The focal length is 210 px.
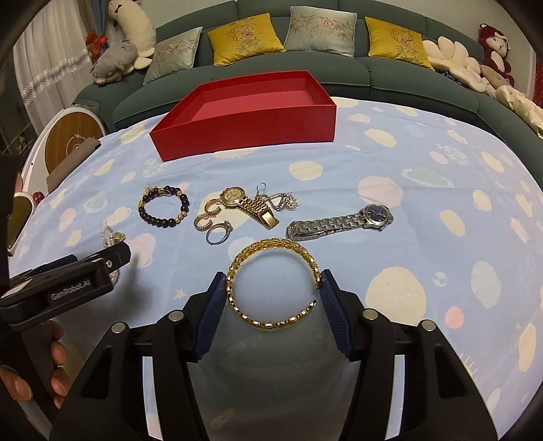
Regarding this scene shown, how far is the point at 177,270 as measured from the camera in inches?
6.03

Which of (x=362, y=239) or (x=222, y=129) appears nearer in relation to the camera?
(x=362, y=239)

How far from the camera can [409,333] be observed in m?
0.060

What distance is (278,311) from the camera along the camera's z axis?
12.6 centimetres

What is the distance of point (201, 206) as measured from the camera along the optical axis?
196 millimetres

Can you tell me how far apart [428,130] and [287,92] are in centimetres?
28.9

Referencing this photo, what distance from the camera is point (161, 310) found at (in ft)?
0.429

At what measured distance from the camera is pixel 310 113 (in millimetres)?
213

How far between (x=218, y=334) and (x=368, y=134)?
0.288 m

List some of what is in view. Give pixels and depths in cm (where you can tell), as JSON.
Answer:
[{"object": "gold watch", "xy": [247, 203], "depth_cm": 18.7}, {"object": "ring", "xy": [218, 232]}, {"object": "gold chain bracelet", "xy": [275, 281]}, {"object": "silver watch", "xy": [339, 222], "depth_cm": 16.3}, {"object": "dark bead bracelet", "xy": [164, 210]}]

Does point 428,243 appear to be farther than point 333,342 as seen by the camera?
Yes

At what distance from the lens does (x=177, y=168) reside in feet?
0.810

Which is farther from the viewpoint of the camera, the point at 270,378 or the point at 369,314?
the point at 270,378

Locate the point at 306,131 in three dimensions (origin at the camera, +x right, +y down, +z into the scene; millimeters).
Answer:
(42, -106, 233)

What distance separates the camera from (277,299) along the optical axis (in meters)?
0.132

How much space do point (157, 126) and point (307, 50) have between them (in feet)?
3.712

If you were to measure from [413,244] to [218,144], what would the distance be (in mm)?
241

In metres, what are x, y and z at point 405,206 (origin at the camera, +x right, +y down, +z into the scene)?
(0.125, -0.013, 0.167)
